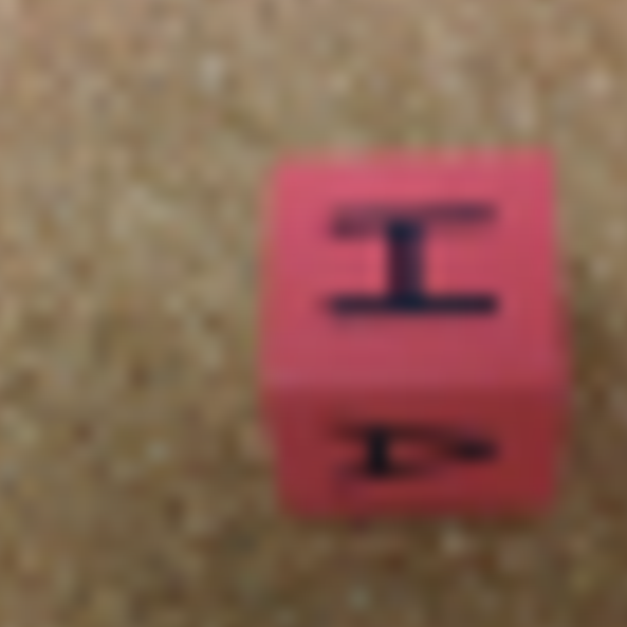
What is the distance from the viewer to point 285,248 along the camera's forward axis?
236mm

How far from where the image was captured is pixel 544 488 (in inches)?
9.63

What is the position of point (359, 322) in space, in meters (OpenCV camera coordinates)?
(0.005, 0.001, 0.229)

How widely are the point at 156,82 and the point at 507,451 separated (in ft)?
0.298

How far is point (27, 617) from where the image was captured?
0.820 ft

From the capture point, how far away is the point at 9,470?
10.33 inches

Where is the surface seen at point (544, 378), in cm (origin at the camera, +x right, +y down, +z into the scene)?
(2.7, 0.8, 22.5)

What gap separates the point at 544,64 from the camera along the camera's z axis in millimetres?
293

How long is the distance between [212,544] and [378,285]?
46 millimetres

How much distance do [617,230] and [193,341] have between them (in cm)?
6.2

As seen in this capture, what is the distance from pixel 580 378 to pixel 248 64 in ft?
0.238

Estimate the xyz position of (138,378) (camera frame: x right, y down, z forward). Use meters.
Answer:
(-0.024, 0.009, 0.270)

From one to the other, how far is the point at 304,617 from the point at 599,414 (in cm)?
4.9

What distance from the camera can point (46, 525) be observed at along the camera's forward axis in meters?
0.258

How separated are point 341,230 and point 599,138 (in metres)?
0.063

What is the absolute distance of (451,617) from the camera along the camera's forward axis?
24.8 centimetres

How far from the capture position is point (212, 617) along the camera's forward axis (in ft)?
0.818

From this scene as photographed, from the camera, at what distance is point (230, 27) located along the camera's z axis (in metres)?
0.299
